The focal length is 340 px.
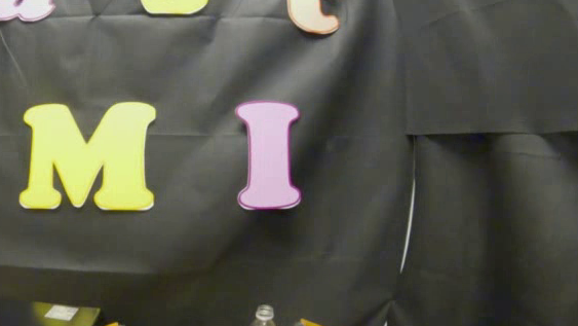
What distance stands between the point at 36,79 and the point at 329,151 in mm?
791

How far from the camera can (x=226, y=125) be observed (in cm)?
79.3

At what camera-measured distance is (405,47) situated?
956 millimetres

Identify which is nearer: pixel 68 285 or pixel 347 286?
pixel 68 285

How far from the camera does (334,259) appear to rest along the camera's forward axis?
860 mm

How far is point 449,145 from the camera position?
0.825 m

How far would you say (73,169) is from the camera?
66.1 cm

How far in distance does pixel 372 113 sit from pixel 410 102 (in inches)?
5.76

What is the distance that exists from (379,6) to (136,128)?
0.884m

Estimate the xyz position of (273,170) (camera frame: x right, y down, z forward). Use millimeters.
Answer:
(-37, 20, 811)

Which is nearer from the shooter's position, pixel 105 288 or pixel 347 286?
pixel 105 288

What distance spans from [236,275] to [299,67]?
0.633 meters

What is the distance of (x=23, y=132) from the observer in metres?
0.609

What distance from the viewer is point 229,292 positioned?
0.767 m

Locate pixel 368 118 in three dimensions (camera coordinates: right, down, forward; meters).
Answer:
(0.228, -0.142, 0.912)

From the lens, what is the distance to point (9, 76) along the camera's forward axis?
0.594 m

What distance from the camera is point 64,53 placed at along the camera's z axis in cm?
65.8

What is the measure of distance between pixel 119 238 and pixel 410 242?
2.631 ft

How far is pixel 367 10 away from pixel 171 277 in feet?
3.441

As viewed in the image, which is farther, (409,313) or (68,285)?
(409,313)

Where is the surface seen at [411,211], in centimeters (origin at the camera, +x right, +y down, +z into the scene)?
(37.4, 14.9, 93.7)
